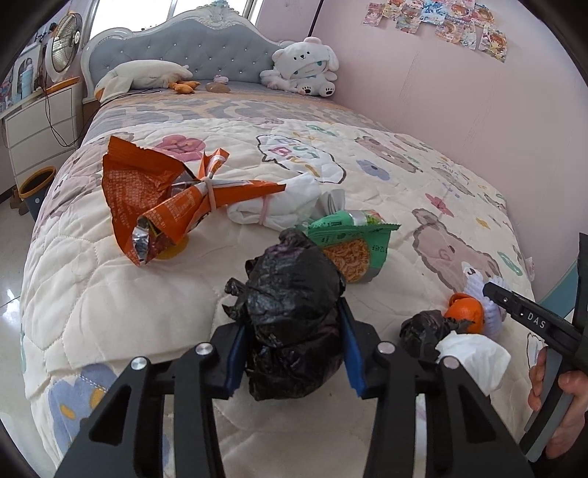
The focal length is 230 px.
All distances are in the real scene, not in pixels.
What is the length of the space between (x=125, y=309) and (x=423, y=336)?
186mm

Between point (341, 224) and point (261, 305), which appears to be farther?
point (341, 224)

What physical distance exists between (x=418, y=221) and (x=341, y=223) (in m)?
0.224

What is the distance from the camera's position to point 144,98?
25.91 inches

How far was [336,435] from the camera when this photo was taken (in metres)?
0.091

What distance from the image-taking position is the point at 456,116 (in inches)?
41.28

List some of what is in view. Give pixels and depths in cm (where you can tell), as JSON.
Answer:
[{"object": "black bag", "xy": [294, 313], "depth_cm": 8.7}, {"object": "bed", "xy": [92, 294]}, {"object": "orange wrapper", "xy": [162, 206], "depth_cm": 11.9}]

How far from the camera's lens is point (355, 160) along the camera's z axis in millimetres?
450

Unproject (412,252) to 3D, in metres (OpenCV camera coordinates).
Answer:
(0.145, 0.002, 0.252)

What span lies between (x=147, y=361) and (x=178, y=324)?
4.9 cm

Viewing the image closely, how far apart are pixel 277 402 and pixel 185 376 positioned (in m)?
0.061

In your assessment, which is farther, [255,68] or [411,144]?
[255,68]

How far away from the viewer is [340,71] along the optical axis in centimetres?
155.5

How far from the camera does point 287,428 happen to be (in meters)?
0.089

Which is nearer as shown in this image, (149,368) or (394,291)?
(149,368)

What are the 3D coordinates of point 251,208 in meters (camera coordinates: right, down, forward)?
(-0.036, -0.035, 0.185)

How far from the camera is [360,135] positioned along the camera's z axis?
27.47 inches

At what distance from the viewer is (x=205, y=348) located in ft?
0.245
